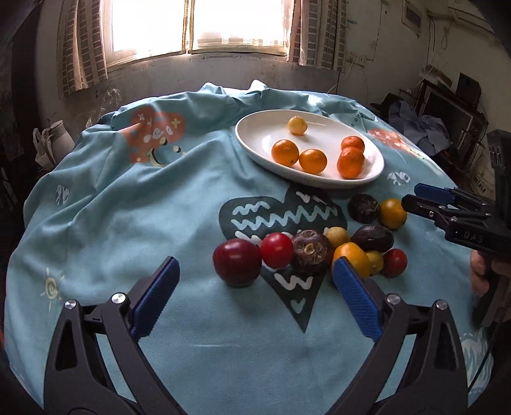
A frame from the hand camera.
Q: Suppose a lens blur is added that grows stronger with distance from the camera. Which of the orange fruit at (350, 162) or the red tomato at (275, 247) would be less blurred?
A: The red tomato.
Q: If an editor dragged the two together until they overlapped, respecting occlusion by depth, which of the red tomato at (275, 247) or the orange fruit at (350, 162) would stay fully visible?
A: The red tomato.
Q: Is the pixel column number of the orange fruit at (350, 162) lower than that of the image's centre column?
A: No.
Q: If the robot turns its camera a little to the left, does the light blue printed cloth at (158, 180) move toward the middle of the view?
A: Yes.
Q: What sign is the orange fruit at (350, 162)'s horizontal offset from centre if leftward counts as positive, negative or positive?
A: Negative.
